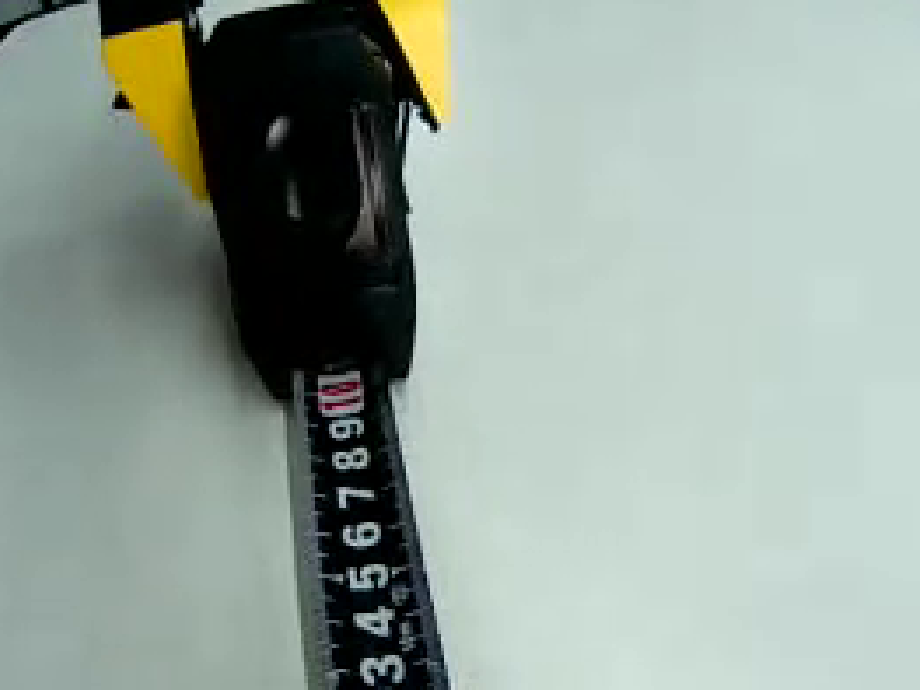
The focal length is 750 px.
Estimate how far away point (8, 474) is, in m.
0.186
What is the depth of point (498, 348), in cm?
19.6
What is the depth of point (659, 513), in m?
0.160
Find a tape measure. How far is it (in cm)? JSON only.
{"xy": [372, 628], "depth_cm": 13.1}
